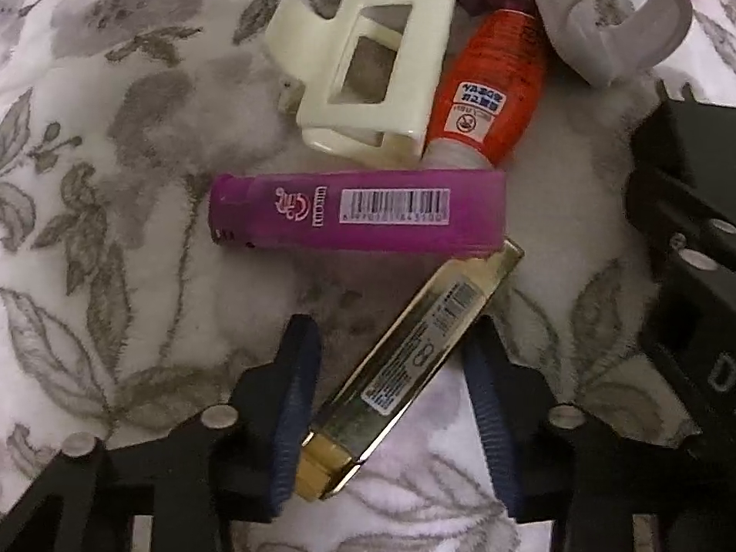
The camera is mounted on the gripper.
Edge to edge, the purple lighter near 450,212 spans 0.018 m.
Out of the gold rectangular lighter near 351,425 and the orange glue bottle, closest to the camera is the gold rectangular lighter.
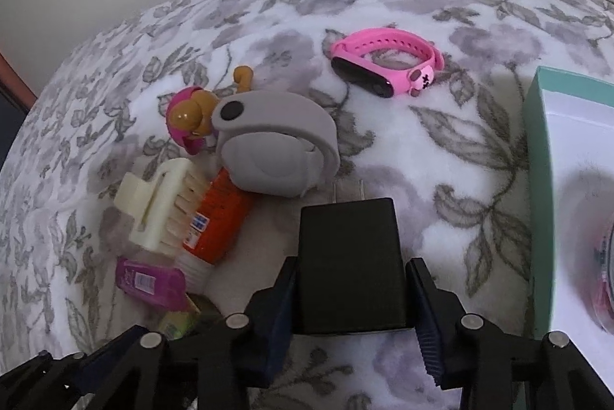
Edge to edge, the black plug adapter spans 0.037 m.
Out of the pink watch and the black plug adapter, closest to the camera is the black plug adapter.
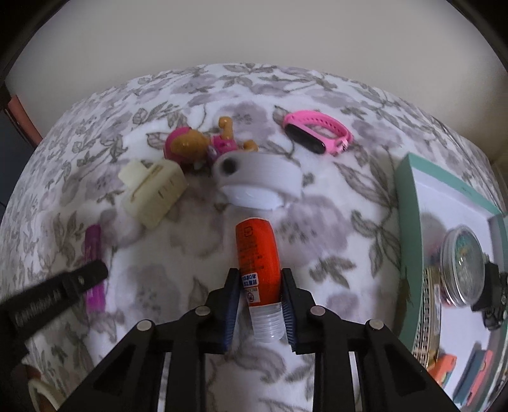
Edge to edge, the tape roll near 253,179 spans 0.056 m.
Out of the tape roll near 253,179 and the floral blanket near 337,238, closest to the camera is the tape roll.
